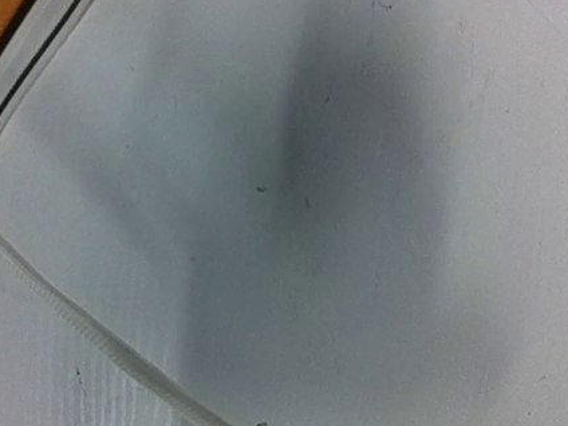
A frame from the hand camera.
depth from camera for the surface at (x=6, y=126)
[A] 15.6 cm
[B] 24.3 cm
[A] 15.6 cm
In this image, is the surface at (x=56, y=331) over 6.1 cm away from the camera?
[A] No
[B] Yes
[B] Yes
What's the camera's distance to the surface at (x=303, y=398)?
[A] 9.3 cm
[B] 13.9 cm
[C] 6.2 cm
[D] 20.8 cm
[B] 13.9 cm
How far off is the surface at (x=216, y=12) from whoever took this picture?
[A] 15.4 cm
[B] 24.1 cm
[A] 15.4 cm
